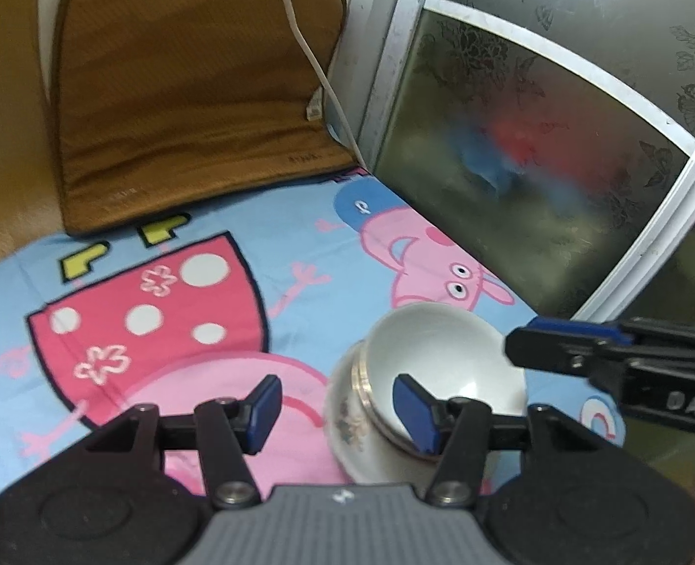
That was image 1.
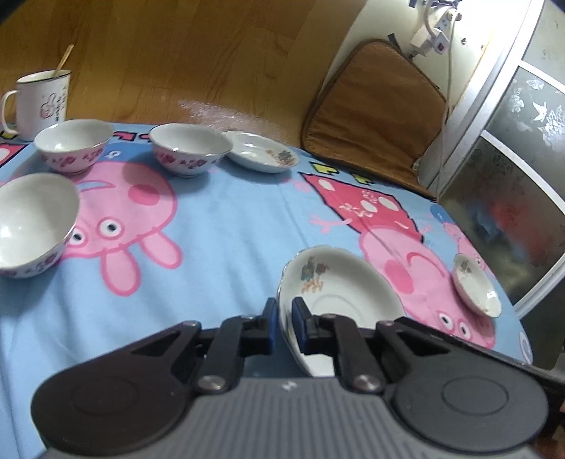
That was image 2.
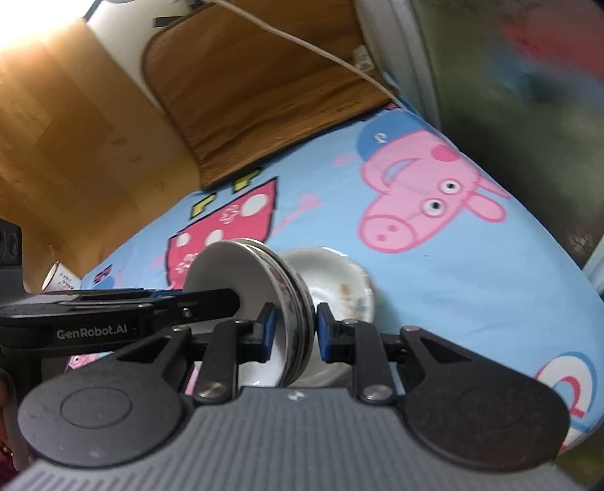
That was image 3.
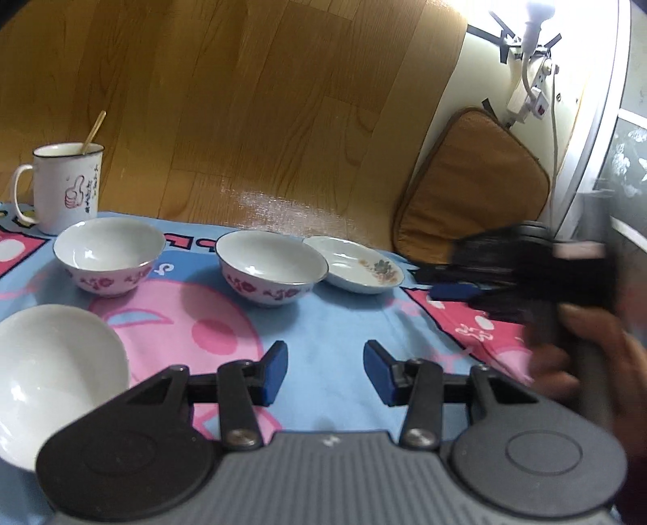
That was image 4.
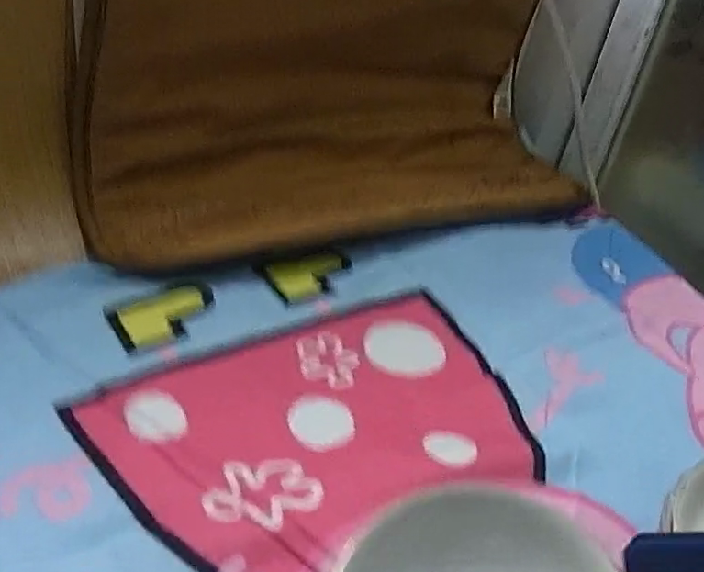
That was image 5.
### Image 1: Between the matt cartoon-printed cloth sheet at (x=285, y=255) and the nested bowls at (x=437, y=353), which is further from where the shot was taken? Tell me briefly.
The more distant is the matt cartoon-printed cloth sheet.

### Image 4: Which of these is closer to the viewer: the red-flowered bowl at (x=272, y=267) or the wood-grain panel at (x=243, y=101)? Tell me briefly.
Looks like the red-flowered bowl.

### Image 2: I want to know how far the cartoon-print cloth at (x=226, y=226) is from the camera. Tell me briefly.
22.8 centimeters from the camera.

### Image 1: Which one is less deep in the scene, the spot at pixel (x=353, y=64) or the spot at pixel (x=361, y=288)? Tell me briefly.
The spot at pixel (x=361, y=288) is closest.

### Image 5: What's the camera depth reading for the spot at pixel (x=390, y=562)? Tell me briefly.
18.9 centimeters or so.

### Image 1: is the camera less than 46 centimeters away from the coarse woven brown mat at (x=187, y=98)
yes

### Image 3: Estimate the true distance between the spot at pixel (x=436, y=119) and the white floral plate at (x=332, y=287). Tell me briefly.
Just about 47.0 centimeters.

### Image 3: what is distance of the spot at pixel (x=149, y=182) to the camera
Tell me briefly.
The depth is 52.9 centimeters.

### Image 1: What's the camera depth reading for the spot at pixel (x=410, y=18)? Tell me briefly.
About 41.6 centimeters from the camera.

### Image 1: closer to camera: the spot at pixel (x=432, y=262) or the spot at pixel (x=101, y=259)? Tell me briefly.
the spot at pixel (x=101, y=259)

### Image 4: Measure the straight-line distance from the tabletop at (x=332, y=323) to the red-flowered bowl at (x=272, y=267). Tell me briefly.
Straight line: 7.4 centimeters.

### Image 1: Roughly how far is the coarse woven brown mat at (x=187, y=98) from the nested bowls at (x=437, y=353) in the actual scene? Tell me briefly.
Roughly 38.1 centimeters.

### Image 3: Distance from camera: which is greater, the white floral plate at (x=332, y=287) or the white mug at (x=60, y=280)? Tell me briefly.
It's the white mug.

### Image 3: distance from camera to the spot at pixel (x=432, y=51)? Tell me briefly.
The depth is 35.7 centimeters.

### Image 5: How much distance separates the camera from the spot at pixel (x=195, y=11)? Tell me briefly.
Somewhere near 37.6 centimeters.

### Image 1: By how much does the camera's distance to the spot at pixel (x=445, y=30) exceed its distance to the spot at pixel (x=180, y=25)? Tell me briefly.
by 11.9 centimeters

